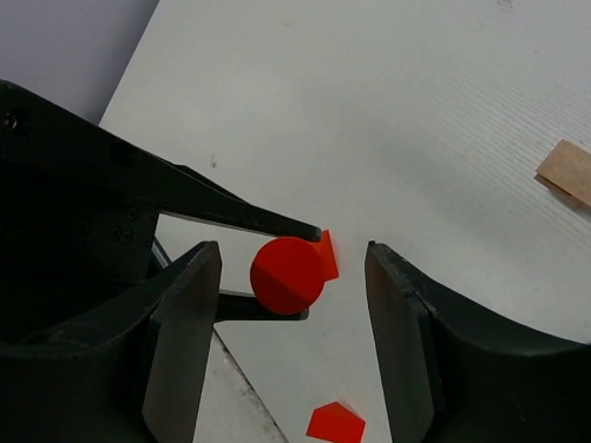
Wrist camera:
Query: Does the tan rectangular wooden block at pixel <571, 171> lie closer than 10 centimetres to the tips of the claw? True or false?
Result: false
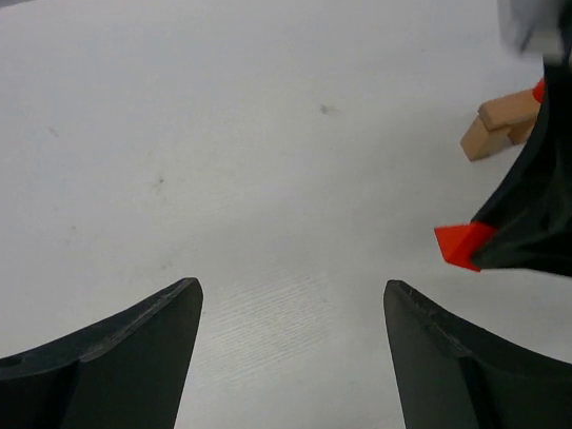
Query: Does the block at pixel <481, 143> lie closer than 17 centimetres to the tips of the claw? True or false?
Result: false
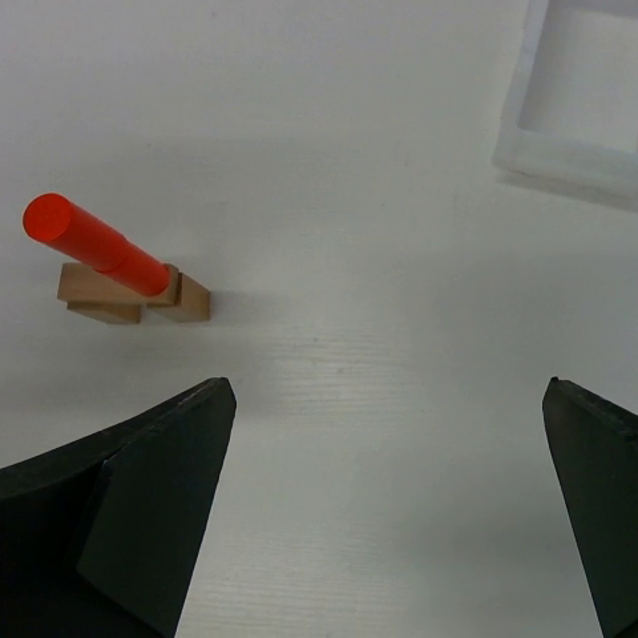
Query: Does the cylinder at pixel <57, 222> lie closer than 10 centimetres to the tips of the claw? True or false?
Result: false
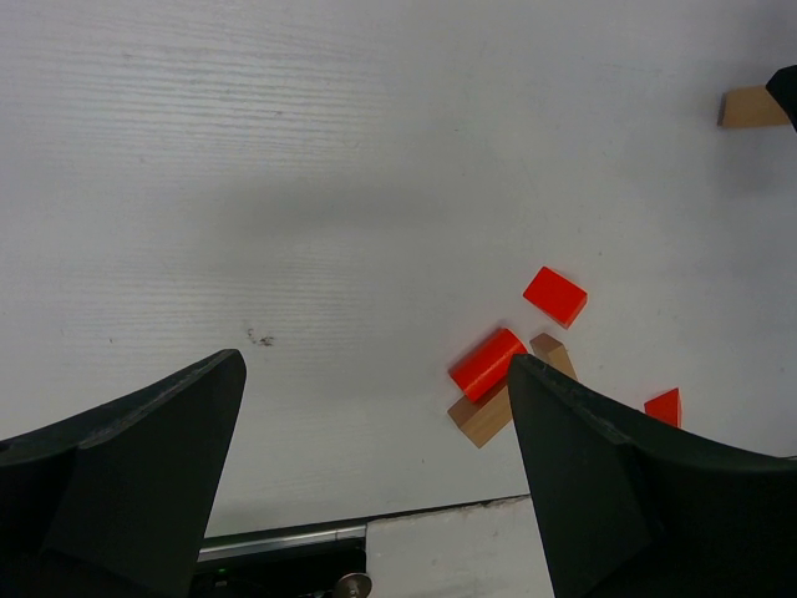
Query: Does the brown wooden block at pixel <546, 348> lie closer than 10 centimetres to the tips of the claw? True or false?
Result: false
